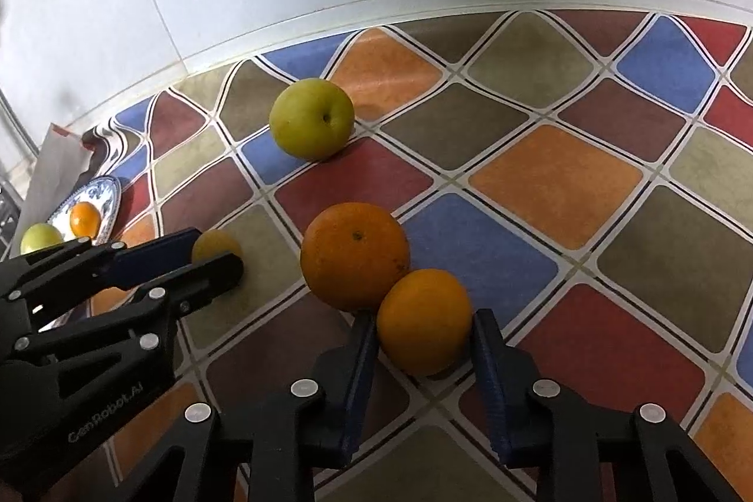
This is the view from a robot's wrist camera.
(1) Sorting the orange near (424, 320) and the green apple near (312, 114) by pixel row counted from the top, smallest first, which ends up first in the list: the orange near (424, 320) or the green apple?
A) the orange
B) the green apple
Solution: B
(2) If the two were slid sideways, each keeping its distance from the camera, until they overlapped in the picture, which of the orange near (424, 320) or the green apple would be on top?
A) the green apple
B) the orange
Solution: B
